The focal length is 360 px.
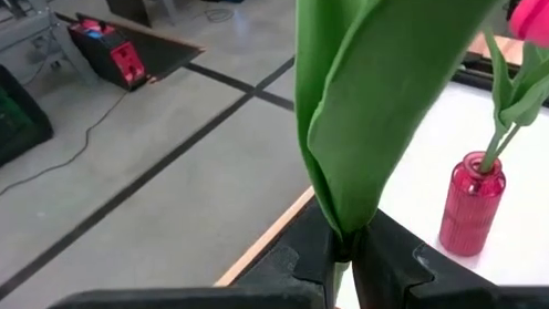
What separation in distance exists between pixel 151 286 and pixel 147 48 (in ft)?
7.00

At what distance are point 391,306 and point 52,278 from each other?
1920 mm

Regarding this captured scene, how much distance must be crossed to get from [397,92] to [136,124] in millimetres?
2409

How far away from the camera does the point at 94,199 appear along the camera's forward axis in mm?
1923

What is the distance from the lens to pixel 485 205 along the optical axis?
33.5cm

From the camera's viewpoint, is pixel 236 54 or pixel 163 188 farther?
pixel 236 54

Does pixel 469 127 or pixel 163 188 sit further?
pixel 163 188

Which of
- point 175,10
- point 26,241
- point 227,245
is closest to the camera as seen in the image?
point 227,245

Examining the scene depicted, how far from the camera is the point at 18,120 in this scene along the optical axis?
90.81 inches

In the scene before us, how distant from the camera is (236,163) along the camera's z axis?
186.5cm

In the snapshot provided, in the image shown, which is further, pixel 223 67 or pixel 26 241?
pixel 223 67

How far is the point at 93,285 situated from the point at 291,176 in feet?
3.13

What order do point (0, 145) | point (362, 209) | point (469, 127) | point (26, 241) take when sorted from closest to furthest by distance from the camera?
point (362, 209) < point (469, 127) < point (26, 241) < point (0, 145)

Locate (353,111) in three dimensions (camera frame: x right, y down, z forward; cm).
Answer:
(1.6, -0.9, 7.1)

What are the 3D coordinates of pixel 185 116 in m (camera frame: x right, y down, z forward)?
(-0.537, -0.230, 2.251)

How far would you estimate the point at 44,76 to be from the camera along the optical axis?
303.8 cm

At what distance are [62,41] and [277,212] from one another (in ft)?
6.88

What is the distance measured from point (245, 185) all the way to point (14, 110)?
5.100ft

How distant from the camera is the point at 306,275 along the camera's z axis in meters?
0.06

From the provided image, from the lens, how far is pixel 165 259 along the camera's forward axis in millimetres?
1560

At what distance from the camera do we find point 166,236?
1.64 meters

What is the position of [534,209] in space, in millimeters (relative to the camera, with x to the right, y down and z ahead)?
(324, 69, 415)

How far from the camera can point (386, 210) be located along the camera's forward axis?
464mm
